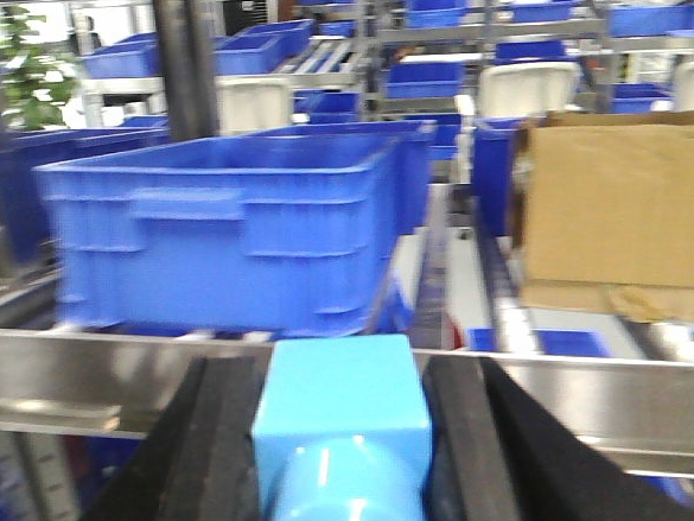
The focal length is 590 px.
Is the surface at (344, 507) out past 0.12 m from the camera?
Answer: no
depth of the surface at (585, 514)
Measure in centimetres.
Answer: 6.9
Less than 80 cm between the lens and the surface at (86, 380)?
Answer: yes
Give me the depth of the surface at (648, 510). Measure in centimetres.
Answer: 6.8
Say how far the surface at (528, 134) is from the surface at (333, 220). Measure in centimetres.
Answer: 23.6
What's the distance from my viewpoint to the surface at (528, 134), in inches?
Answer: 23.6
